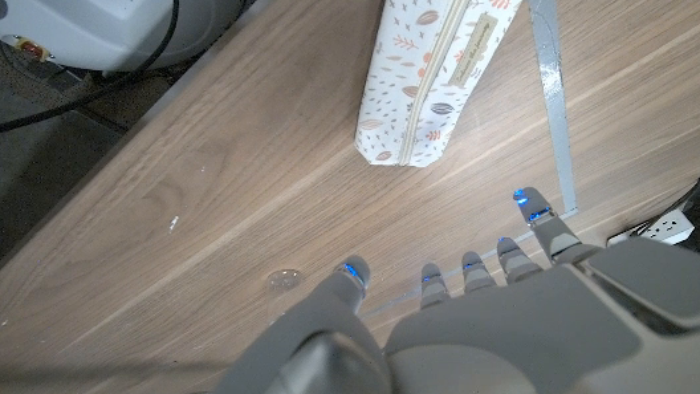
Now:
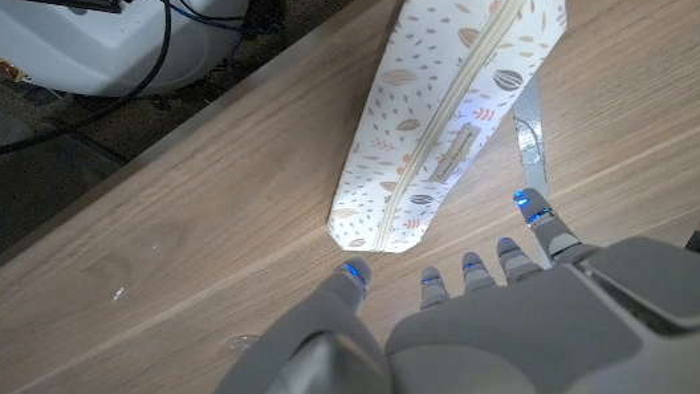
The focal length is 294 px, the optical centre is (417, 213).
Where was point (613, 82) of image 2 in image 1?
out of view
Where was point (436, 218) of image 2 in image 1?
[456, 132]
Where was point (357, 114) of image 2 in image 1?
[379, 8]
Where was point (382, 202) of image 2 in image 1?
[405, 110]
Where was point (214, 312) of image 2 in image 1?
[256, 243]
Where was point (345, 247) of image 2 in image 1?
[373, 161]
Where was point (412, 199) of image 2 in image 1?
[433, 108]
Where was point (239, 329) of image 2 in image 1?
[278, 263]
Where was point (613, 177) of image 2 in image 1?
[630, 79]
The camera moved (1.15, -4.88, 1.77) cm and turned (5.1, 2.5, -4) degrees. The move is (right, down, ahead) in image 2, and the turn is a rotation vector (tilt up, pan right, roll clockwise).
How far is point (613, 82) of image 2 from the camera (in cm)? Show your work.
Match in image 1: out of view, so can't triangulate
Depth ≈ 21.0 cm
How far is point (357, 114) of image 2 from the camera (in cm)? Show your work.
Match in image 1: (379, 8)
Lens distortion: small, but non-square pixels can throw off triangulation
Depth ≈ 18.5 cm
